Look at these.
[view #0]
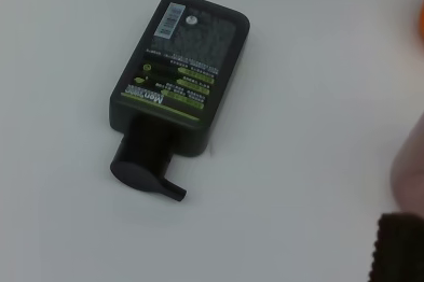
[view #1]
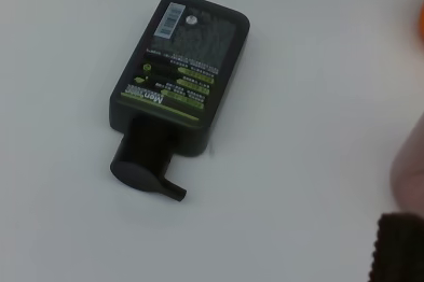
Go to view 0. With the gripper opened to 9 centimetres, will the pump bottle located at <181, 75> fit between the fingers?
Yes
